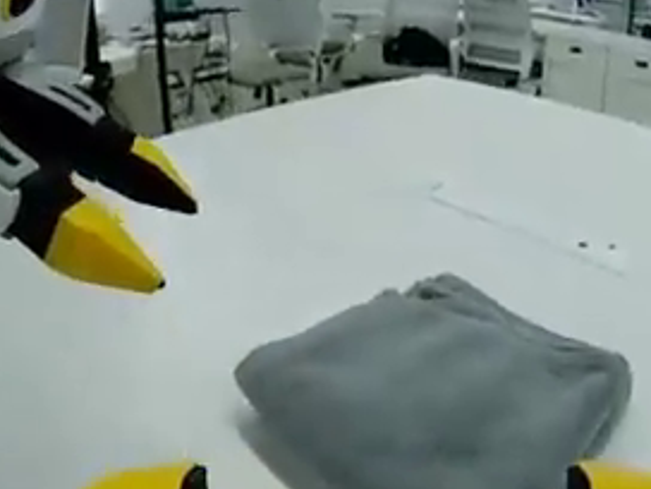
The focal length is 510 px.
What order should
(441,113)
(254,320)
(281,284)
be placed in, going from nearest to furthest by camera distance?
(254,320)
(281,284)
(441,113)

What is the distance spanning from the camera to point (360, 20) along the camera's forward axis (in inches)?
145.14

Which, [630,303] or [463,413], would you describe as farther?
[630,303]

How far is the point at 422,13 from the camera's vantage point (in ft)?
9.123

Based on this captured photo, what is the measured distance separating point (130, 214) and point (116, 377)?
291mm

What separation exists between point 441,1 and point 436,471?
3.011 metres

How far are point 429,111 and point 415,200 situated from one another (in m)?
0.416

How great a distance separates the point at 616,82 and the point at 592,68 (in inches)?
6.32

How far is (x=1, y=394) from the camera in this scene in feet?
1.066

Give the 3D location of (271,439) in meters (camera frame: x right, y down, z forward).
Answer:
(-0.034, 0.119, 0.295)

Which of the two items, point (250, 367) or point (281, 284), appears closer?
point (250, 367)

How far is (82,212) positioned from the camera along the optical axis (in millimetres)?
193

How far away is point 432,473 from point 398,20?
3.026 meters

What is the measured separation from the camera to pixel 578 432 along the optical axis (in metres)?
0.224

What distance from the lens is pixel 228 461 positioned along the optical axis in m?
0.280

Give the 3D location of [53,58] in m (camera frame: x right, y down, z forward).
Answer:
(-0.544, -0.363, 0.855)

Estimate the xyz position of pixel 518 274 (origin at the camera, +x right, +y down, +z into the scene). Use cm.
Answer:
(17.3, 2.7, 43.5)

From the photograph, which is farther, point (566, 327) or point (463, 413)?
point (566, 327)

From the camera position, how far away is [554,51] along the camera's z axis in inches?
98.24

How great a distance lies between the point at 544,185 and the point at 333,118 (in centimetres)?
42.3

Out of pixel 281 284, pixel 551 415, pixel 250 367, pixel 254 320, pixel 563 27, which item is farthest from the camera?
pixel 563 27

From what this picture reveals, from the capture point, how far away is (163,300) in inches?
16.90

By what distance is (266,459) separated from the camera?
0.281 metres
